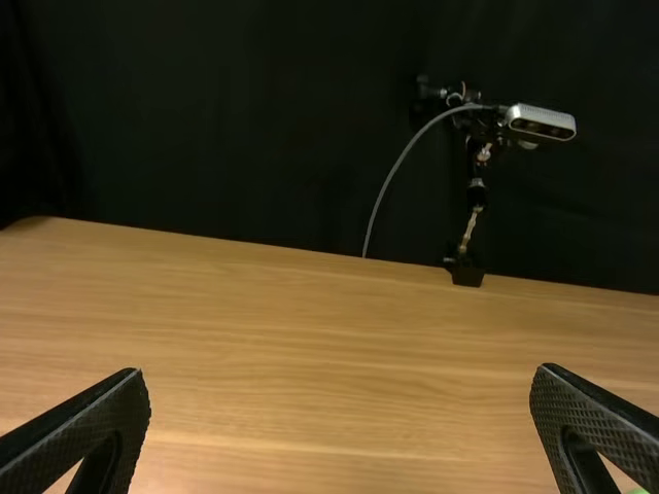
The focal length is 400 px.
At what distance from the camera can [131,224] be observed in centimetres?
73.4

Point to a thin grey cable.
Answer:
[396,167]

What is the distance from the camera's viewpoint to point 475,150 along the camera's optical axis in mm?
549

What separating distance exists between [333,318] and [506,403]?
214 millimetres

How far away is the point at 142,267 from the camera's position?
20.96 inches

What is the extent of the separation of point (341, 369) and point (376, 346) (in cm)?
6.2

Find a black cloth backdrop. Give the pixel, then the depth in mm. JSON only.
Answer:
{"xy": [256, 124], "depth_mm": 666}

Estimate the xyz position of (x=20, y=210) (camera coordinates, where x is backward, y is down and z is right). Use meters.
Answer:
(-0.601, -0.052, -0.472)

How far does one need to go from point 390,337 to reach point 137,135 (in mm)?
520

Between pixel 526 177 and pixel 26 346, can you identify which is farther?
pixel 526 177

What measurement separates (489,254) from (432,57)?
391 millimetres

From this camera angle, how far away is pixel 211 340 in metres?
0.435

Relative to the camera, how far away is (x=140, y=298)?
0.474 metres

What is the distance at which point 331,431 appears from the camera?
358 mm

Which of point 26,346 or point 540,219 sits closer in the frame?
point 26,346

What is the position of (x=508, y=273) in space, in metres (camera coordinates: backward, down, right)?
(-0.821, 0.058, 0.358)

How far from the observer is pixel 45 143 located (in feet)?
2.088

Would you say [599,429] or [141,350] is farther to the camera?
[141,350]

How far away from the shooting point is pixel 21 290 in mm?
452
